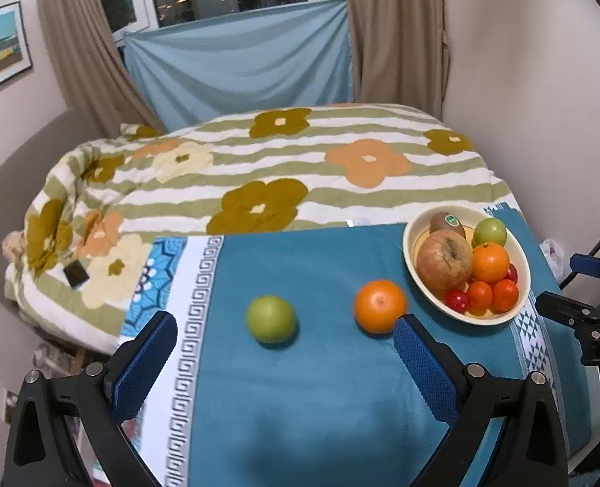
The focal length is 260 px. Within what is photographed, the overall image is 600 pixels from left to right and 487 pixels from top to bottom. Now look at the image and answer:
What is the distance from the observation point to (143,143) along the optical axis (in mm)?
1091

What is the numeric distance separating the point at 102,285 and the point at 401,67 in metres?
1.676

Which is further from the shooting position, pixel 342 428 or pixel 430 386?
pixel 342 428

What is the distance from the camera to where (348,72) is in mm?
1267

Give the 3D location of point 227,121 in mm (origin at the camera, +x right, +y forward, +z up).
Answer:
(-339, 1103, 575)

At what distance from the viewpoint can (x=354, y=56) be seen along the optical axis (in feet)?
3.645

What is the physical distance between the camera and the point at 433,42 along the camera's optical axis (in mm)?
932

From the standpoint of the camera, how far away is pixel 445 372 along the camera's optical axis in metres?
0.066

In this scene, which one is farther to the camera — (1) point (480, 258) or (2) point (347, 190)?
(2) point (347, 190)

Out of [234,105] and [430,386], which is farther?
[234,105]

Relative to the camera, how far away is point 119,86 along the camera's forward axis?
1.040 metres

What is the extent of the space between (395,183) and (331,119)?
469 millimetres

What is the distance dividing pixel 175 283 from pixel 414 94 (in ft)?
5.122

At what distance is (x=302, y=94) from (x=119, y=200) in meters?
1.143

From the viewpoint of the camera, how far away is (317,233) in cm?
38.5

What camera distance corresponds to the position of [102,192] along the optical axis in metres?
0.804

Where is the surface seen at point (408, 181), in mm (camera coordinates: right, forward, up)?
(335, 742, 188)

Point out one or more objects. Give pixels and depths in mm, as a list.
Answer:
- green fruit (271, 320): 247 mm
- blue tablecloth (314, 404): 226 mm
